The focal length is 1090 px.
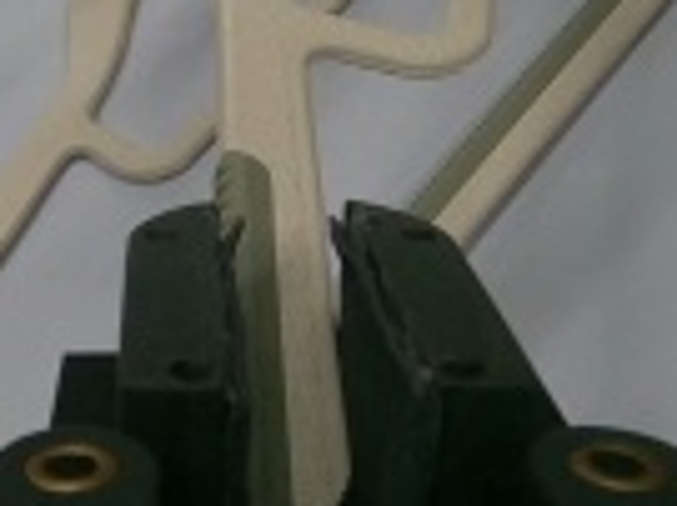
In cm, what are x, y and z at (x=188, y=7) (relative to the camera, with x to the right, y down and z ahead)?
(-3.5, -5.7, 24.9)

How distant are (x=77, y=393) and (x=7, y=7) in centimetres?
19.4

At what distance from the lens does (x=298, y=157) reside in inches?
4.14

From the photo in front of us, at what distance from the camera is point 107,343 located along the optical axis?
203 millimetres

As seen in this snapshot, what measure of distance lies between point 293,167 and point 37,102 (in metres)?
0.149

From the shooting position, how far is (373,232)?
0.311 ft

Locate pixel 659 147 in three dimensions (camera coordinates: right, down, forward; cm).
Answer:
(6.0, -2.0, 22.0)

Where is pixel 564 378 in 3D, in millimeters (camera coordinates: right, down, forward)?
(38, 21, 195)

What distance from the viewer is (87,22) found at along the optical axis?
246 millimetres

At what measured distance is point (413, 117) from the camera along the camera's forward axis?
0.746ft

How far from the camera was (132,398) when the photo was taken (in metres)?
0.073

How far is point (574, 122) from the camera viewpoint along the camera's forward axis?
224 millimetres

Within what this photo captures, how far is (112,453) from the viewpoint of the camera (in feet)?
0.228

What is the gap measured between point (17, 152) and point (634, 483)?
0.181m

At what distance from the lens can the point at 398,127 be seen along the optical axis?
0.226m
